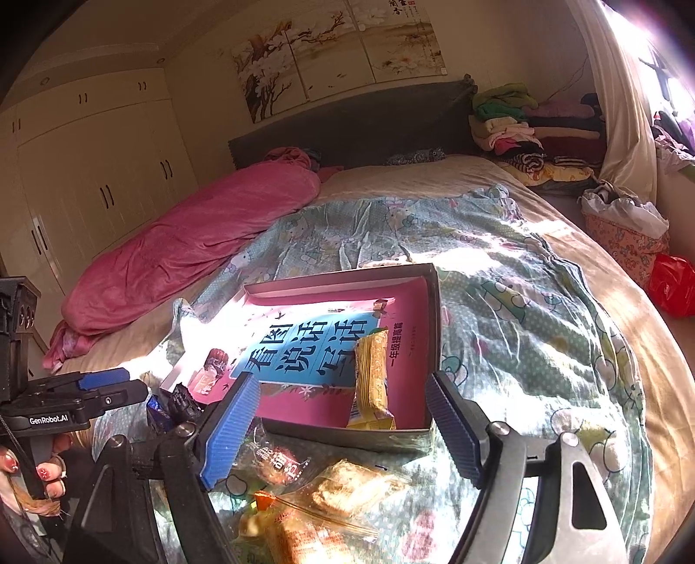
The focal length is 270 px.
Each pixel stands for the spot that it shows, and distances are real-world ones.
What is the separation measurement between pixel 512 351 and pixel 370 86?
2.284 metres

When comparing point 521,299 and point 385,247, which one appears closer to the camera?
point 521,299

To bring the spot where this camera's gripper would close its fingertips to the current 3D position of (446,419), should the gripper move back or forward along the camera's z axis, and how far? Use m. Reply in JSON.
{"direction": "back", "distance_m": 0.040}

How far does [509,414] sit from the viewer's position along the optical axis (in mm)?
170

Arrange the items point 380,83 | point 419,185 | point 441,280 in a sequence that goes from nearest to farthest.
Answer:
point 441,280 < point 419,185 < point 380,83

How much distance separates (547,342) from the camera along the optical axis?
20.2 centimetres

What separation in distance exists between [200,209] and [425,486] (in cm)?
89.6

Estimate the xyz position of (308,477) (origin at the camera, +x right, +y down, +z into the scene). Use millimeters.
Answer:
(-28, 134, 172)

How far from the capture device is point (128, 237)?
175.5 cm

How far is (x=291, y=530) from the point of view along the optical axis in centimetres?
11.8

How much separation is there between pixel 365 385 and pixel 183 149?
127.84 inches

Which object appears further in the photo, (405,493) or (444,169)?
(444,169)

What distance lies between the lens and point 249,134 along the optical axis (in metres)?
1.991

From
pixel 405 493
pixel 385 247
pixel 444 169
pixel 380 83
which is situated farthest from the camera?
pixel 380 83

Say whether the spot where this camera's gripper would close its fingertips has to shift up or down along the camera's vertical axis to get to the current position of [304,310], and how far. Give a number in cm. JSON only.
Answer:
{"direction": "up", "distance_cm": 2.7}

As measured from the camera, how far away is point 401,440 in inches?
6.31

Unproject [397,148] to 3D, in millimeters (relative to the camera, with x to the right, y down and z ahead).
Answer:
(393, -1154, 1711)

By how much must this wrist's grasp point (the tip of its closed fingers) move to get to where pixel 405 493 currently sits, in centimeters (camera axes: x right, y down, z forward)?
(4.1, 9.6, 2.0)

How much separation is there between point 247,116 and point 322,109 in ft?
2.735

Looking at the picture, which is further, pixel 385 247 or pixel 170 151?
pixel 170 151

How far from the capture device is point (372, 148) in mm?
1775

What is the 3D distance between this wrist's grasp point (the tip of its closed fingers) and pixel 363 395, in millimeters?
70

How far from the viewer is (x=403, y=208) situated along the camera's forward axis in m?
0.568

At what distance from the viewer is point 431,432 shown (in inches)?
5.88

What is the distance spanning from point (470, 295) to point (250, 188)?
83.3 centimetres

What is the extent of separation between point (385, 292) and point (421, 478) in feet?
0.772

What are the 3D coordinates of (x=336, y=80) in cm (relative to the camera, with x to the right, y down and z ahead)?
(-6.5, -185.7, 164.6)
